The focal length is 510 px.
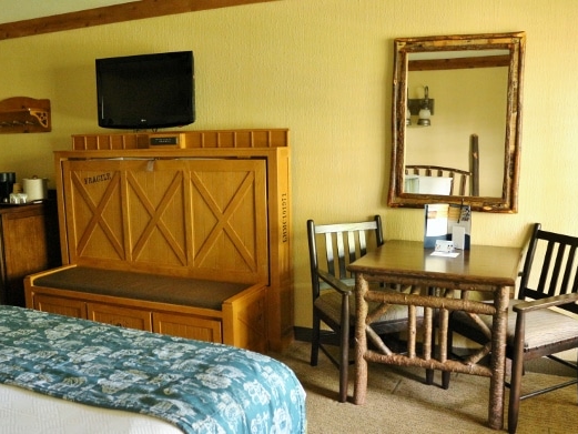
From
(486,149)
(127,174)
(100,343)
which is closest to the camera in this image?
(100,343)

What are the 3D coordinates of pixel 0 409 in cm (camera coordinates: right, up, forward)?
(-84, -56, 150)

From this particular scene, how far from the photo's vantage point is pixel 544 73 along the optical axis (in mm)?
2891

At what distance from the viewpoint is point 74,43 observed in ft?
13.4

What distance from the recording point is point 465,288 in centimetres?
242

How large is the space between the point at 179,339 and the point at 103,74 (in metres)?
2.56

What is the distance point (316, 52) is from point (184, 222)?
1.44 metres

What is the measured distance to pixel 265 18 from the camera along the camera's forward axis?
347cm

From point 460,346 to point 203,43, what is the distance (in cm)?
270

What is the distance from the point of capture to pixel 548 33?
2.86 meters

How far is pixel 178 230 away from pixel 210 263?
1.10 ft

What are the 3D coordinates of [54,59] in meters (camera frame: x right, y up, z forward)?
(-1.91, 1.29, 4.21)

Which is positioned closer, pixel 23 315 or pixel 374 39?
pixel 23 315

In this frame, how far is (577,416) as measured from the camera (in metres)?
2.57

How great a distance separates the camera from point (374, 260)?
2.72 m

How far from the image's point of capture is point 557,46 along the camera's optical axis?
285 cm

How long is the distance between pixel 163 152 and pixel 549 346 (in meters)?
2.61

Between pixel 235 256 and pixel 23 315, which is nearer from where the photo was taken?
pixel 23 315

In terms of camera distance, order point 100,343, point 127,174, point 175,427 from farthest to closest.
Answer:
1. point 127,174
2. point 100,343
3. point 175,427

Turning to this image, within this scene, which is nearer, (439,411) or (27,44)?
(439,411)

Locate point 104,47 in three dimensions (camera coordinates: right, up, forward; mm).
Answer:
(-1425, 1313, 3986)

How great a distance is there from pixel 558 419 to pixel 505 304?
0.72 meters

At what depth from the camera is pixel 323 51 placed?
11.0 ft
